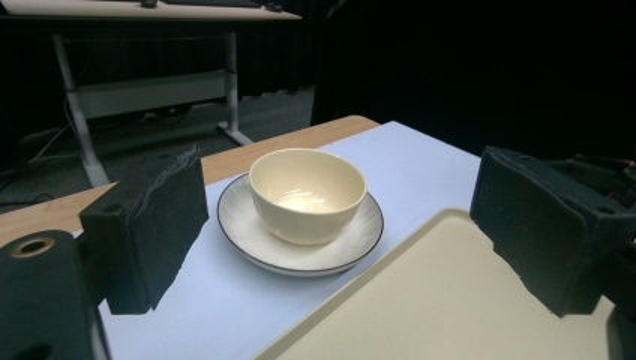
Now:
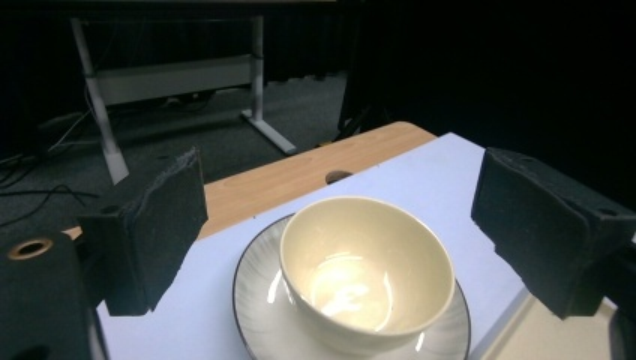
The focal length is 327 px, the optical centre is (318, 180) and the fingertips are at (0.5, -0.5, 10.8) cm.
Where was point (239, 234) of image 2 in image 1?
[219, 186]
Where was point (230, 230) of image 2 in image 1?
[212, 185]
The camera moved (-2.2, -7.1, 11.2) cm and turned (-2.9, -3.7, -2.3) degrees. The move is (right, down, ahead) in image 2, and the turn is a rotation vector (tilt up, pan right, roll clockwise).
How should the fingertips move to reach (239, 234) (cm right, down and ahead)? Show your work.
Match in image 1: (219, 186)
Lens distortion: small
Without the rotation = (219, 186) rotated by (2.9, 3.7, 2.3) degrees = (242, 166)
Parallax in y = 166 − 234 = -68 px
Pixels from centre = 166 − 180 = -14 px
Depth = (focal length × move down − pixels from centre × move ahead) ÷ parallax = (327 × (-7.1) − (-14) × 11.2) ÷ (-68) = (-2321.7 − (-156.8)) ÷ (-68) = -2164.9 ÷ (-68) = 31.8 cm
Right of the camera = (x − centre x) × depth ÷ focal length = (239 − 318) × 31.8 ÷ 327 = -7.7 cm
Down from the camera = (y − centre y) × depth ÷ focal length = (234 − 180) × 31.8 ÷ 327 = 5.3 cm
Offset = (right, down, depth) − fingertips = (-7.7, 5.3, 31.8) − (0.5, -0.5, 10.8) = (-8.2, 5.8, 21.0) cm
Would closing now pinch that exact spot? no
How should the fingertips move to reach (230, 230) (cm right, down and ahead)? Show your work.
Match in image 1: (212, 185)
Lens distortion: small
Without the rotation = (212, 185) rotated by (2.9, 3.7, 2.3) degrees = (235, 165)
Parallax in y = 165 − 230 = -65 px
Pixels from centre = 165 − 180 = -15 px
Depth = (focal length × move down − pixels from centre × move ahead) ÷ parallax = (327 × (-7.1) − (-15) × 11.2) ÷ (-65) = (-2321.7 − (-168)) ÷ (-65) = -2153.7 ÷ (-65) = 33.1 cm
Right of the camera = (x − centre x) × depth ÷ focal length = (230 − 318) × 33.1 ÷ 327 = -8.9 cm
Down from the camera = (y − centre y) × depth ÷ focal length = (230 − 180) × 33.1 ÷ 327 = 5.1 cm
Offset = (right, down, depth) − fingertips = (-8.9, 5.1, 33.1) − (0.5, -0.5, 10.8) = (-9.4, 5.6, 22.3) cm
Would closing now pinch that exact spot? no
